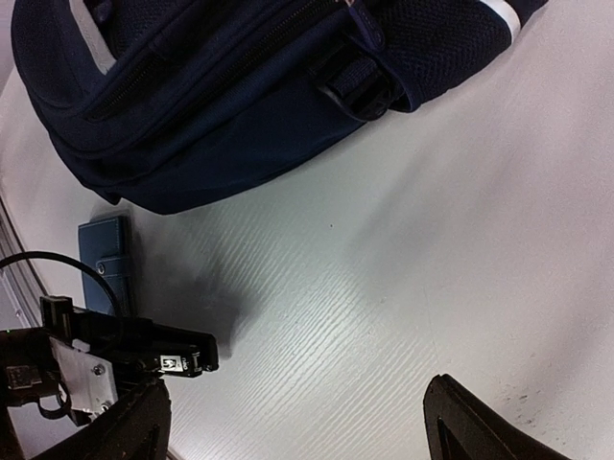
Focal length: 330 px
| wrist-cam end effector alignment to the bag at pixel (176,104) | 0.061m left; 0.078m up |
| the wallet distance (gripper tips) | 0.301m |
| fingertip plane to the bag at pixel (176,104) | 0.093m |
